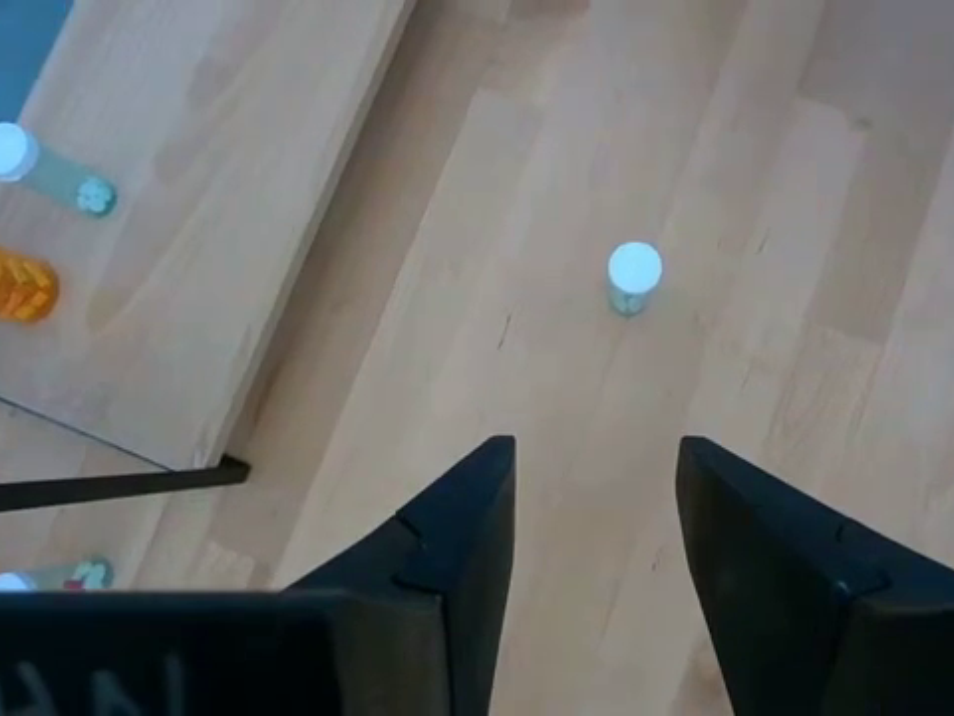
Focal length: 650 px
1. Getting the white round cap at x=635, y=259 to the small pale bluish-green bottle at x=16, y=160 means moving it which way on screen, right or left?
Left
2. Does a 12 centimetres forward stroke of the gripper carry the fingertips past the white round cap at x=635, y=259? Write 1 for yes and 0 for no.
0
